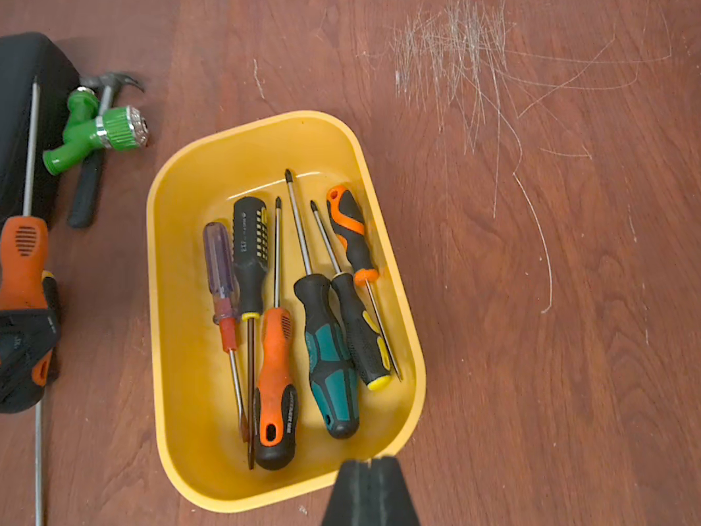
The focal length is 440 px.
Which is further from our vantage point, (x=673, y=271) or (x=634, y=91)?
(x=634, y=91)

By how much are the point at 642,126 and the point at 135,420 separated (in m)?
0.48

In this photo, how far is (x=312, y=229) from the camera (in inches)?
14.89

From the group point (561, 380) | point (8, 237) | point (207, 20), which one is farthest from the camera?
point (207, 20)

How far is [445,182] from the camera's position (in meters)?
0.39

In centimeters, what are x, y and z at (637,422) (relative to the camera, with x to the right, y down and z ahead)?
(19.9, 10.2, 30.3)

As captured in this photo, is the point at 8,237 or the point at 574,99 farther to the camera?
the point at 574,99

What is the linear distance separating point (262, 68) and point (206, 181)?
16.4 cm

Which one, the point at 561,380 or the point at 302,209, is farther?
the point at 302,209

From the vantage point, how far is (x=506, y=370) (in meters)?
0.33

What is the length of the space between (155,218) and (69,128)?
0.557 feet

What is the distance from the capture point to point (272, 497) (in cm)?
25.5

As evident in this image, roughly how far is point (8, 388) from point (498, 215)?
0.33 metres

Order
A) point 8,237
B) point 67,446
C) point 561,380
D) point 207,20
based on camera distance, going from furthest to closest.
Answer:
point 207,20 → point 67,446 → point 561,380 → point 8,237

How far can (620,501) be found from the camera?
0.29 m

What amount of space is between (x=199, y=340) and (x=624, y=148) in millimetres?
388

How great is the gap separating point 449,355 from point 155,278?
0.22 metres

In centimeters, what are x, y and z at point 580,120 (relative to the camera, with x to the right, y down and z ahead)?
(21.2, -12.4, 39.1)

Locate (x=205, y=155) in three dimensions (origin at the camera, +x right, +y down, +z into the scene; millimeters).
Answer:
(-115, -81, 354)

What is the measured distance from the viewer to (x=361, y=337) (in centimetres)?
31.8

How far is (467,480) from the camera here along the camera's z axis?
0.998 ft

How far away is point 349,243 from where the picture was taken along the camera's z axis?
0.35m

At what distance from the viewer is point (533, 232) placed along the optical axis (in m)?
0.36
